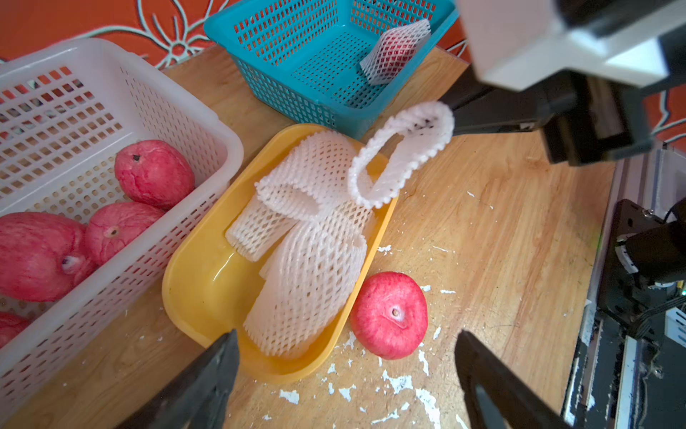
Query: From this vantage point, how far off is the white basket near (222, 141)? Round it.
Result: 25 cm from the camera.
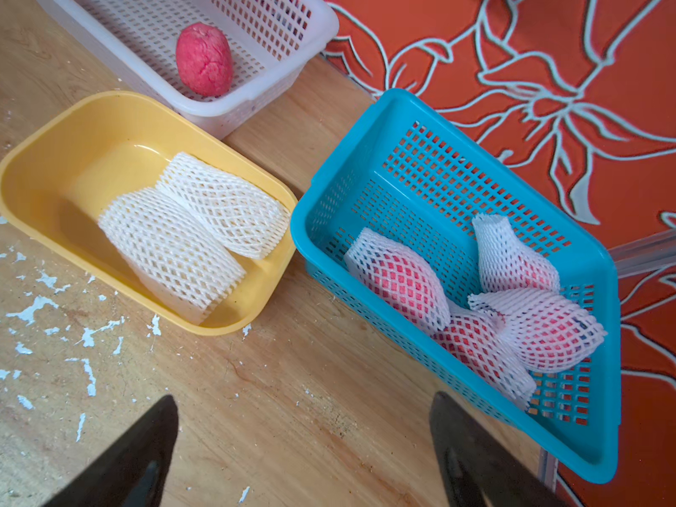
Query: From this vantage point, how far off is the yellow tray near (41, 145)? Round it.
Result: 22 cm from the camera.
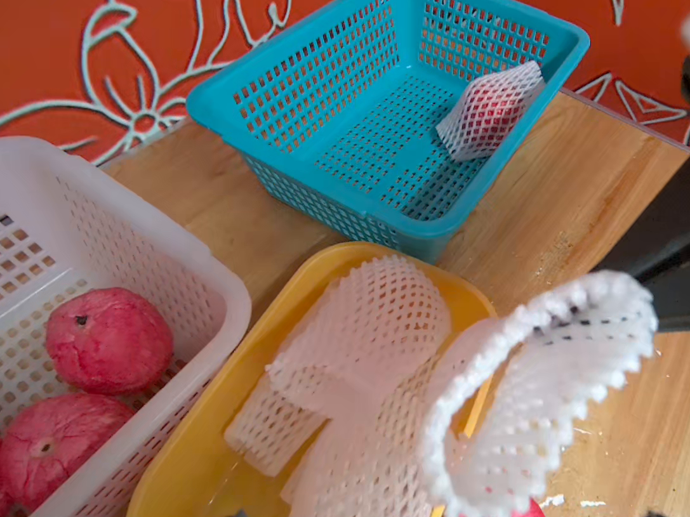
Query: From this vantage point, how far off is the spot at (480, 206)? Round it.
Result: 43 cm from the camera.
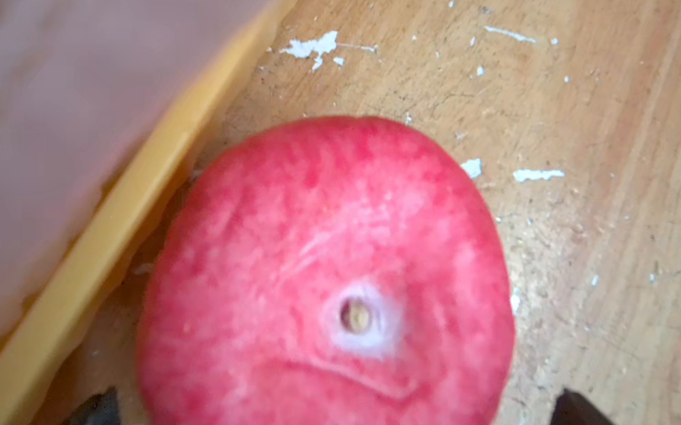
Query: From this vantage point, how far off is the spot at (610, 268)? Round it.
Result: 16 cm from the camera.
